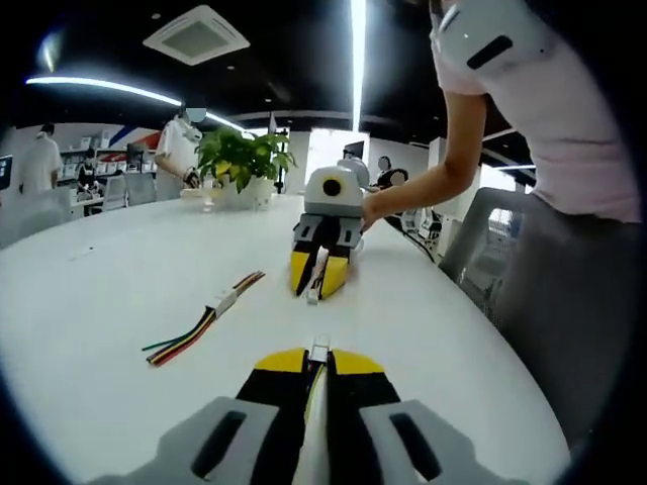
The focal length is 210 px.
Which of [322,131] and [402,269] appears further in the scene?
[322,131]

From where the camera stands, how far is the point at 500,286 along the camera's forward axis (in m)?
0.18

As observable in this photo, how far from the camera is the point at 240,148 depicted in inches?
23.93

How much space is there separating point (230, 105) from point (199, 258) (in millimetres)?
5332

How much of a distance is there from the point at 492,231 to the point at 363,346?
25.6 centimetres

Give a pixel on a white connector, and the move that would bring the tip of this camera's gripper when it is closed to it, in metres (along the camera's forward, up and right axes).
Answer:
(319, 352), offset (-0.006, -0.010, 0.000)

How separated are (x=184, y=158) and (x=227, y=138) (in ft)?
2.72

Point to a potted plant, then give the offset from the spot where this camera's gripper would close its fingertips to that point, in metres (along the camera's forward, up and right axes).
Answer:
(243, 162), offset (0.496, 0.342, -0.260)

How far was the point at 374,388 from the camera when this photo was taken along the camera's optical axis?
6.8cm

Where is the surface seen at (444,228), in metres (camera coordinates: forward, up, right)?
(3.341, 0.396, 2.147)

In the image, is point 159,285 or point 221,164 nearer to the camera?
point 159,285

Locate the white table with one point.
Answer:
(101, 273)

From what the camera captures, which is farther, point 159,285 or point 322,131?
point 322,131

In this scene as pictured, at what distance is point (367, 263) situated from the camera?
0.32 metres

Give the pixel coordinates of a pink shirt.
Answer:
[536, 101]

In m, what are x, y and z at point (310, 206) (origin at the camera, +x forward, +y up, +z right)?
(0.271, 0.057, -0.016)

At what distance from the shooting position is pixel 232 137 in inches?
23.28

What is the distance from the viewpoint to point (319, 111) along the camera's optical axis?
13.654 ft

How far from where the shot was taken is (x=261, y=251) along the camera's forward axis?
32.1cm

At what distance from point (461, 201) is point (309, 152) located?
3.84 m

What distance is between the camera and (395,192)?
361 millimetres
